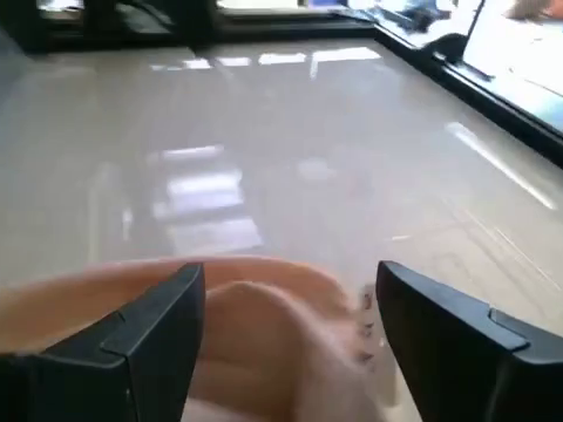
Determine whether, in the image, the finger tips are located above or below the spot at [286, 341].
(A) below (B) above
B
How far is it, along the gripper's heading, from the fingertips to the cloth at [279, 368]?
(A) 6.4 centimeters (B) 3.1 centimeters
B
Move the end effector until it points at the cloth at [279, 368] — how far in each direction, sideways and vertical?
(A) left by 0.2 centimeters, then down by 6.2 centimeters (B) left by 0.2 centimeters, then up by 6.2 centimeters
A
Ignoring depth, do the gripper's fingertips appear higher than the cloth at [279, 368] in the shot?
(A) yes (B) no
A
